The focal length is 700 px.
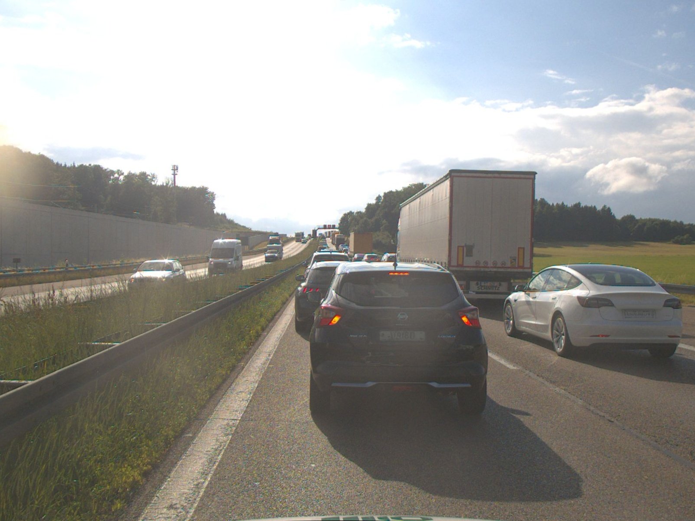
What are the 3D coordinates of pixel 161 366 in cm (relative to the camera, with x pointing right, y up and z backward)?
(-174, -95, -657)

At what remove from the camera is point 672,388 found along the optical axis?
8539 millimetres

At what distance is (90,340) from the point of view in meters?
6.50

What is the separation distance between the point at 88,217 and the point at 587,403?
7249 centimetres

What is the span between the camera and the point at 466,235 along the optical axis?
2095cm

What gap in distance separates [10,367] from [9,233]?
55761 mm

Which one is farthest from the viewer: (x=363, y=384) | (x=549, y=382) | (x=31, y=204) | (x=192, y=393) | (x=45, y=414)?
(x=31, y=204)

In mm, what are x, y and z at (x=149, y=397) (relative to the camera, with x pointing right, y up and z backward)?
(-1680, -1106, -5934)

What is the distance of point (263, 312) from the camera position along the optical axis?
16706 mm

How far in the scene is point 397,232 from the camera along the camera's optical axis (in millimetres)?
37001

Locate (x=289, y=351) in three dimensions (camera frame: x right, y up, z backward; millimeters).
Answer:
(-934, -1409, -11326)

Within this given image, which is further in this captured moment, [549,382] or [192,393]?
[549,382]

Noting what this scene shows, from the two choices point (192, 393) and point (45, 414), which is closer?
point (45, 414)

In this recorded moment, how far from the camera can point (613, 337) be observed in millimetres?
10571

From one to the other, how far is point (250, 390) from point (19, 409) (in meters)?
4.05

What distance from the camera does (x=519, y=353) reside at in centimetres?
1145

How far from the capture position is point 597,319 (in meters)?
10.7

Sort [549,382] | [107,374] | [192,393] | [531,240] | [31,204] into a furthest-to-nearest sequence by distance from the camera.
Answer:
[31,204] → [531,240] → [549,382] → [192,393] → [107,374]

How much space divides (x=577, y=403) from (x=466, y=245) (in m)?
13.4

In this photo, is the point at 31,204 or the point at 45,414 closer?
the point at 45,414

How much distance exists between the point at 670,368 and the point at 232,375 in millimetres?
6186

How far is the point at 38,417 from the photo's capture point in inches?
171

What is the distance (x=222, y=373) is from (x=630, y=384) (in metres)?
5.13
